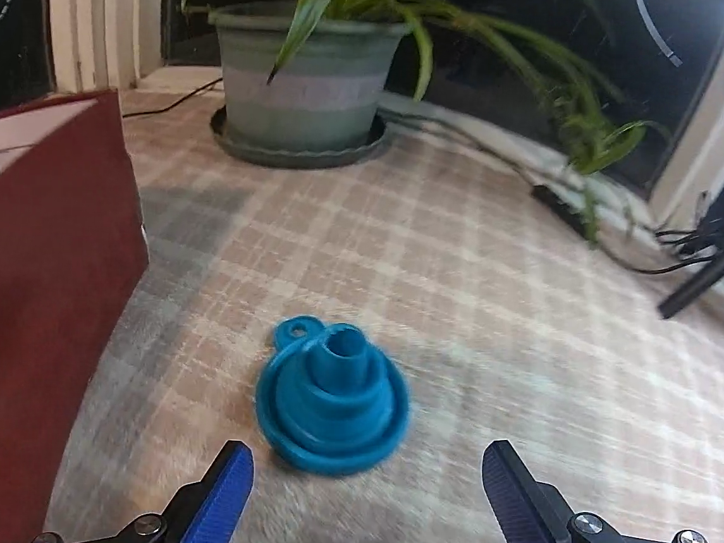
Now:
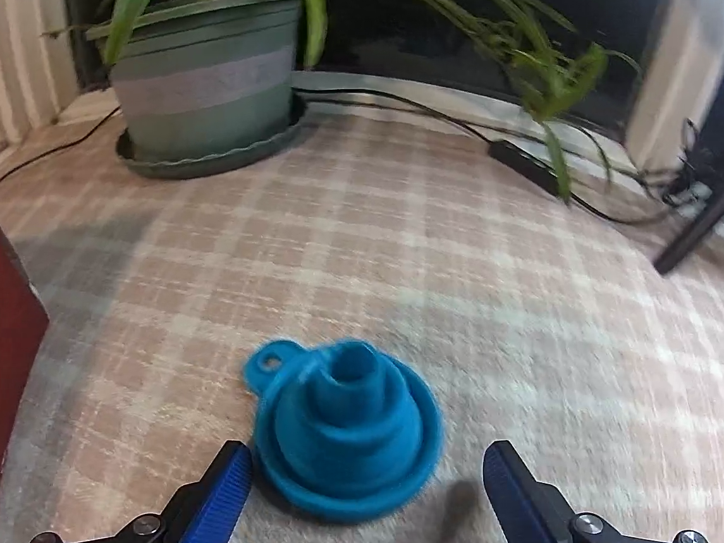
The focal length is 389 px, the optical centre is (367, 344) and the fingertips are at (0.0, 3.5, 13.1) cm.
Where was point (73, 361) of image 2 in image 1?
[175, 301]
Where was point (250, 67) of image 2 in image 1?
[354, 85]
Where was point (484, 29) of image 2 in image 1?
[547, 90]
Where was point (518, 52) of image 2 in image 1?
[573, 115]
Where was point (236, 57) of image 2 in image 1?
[345, 74]
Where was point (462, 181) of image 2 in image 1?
[509, 214]
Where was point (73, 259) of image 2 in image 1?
[169, 215]
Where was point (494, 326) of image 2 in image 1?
[525, 332]
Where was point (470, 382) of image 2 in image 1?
[505, 369]
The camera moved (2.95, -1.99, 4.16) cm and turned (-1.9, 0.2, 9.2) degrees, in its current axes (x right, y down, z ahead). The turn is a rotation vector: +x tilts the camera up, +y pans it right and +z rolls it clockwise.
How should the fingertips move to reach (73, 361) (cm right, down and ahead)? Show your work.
Match in image 1: (175, 301)
Lens distortion: too large to triangulate
Depth ~ 13.6 cm
Right of the camera ~ -13.0 cm
Down from the camera ~ 0.8 cm
Offset = (right, down, depth) - fingertips = (-13.0, 0.8, 13.6) - (0.0, 3.5, 13.1) = (-13.0, -2.7, 0.5) cm
Would closing now pinch that exact spot? no
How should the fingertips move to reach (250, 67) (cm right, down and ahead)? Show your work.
Match in image 1: (354, 85)
Lens distortion: too large to triangulate
Depth ~ 17.9 cm
Right of the camera ~ -6.9 cm
Down from the camera ~ -16.3 cm
Offset = (right, down, depth) - fingertips = (-6.9, -16.3, 17.9) - (0.0, 3.5, 13.1) = (-6.9, -19.8, 4.8) cm
Would closing now pinch that exact spot? no
